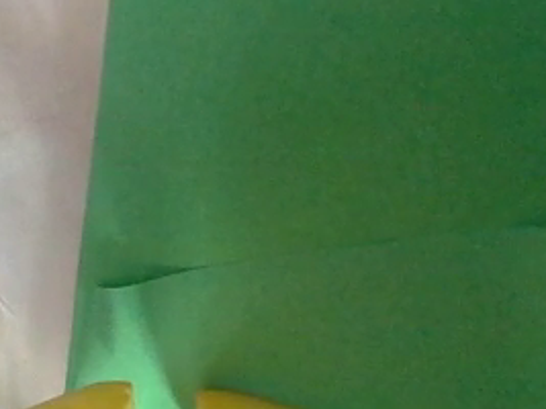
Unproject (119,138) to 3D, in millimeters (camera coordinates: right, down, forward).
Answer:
(-16, -7, 85)

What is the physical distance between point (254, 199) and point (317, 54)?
0.02 meters

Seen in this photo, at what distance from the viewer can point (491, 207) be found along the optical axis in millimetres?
63

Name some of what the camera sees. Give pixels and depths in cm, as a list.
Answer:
- green paper [405,152]: 6.6 cm

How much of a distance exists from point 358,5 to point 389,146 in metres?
0.01

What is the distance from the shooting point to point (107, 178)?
89mm

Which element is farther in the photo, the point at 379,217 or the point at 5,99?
the point at 5,99

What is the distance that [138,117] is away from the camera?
0.08 metres

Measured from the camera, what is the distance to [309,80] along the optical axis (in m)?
0.07

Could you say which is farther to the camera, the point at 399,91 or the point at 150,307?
the point at 150,307

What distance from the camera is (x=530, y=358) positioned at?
0.219ft

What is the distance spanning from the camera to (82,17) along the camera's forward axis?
82 millimetres

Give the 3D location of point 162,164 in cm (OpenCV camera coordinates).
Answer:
(-1.2, -0.4, 8.3)

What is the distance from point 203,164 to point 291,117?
13 mm

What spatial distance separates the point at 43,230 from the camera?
0.10 m

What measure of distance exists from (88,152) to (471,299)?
0.147ft

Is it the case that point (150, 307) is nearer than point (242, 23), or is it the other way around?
point (242, 23)

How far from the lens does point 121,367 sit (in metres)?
0.10
